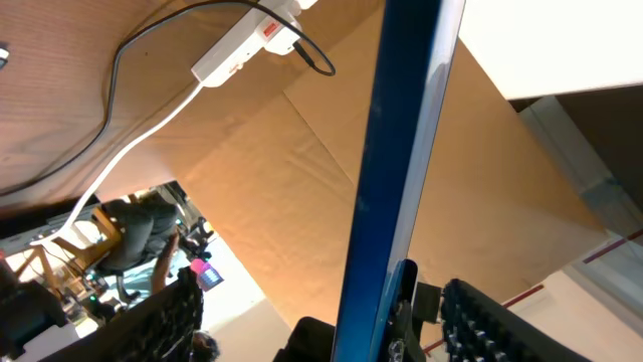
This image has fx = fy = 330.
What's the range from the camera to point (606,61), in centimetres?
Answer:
Close to 48.9 cm.
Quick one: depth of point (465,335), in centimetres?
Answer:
That's 8.6 cm.
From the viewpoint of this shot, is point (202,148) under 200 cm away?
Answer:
yes
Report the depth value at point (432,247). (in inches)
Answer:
Roughly 33.3 in.
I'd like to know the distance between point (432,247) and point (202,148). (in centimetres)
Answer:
About 64.3 cm.
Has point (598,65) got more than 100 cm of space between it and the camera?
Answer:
no
